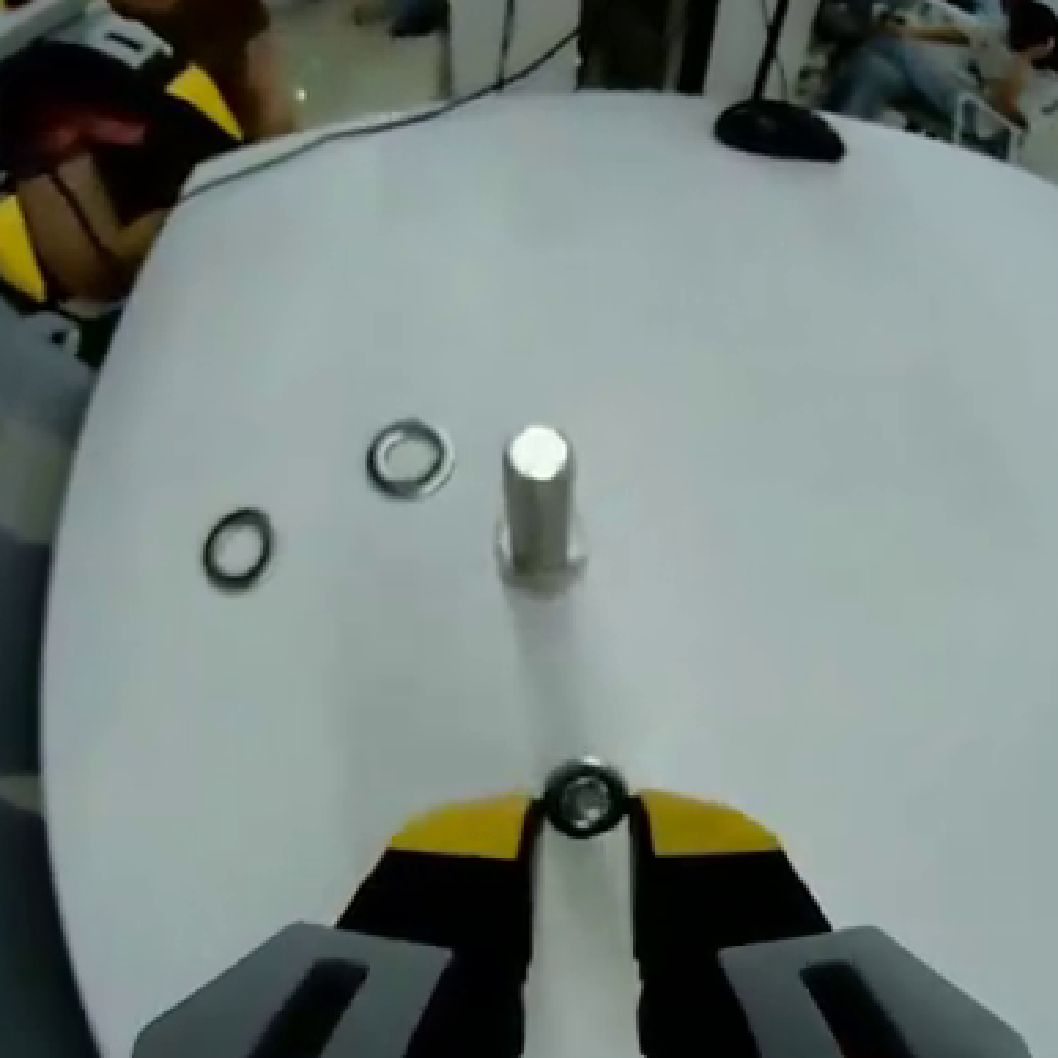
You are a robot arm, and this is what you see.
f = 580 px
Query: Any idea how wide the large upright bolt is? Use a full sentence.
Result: To fit around the large upright bolt, the fingers should spread 20 millimeters.
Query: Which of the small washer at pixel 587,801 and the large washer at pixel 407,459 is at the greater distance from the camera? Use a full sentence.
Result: Between the large washer at pixel 407,459 and the small washer at pixel 587,801, the one that lies farther from the camera is the large washer.
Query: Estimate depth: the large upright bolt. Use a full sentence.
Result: From the viewpoint of this photo, the large upright bolt is 156 millimeters away.
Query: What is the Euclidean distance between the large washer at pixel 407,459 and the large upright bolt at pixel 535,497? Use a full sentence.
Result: The large washer at pixel 407,459 and the large upright bolt sit about 92 millimeters from each other.
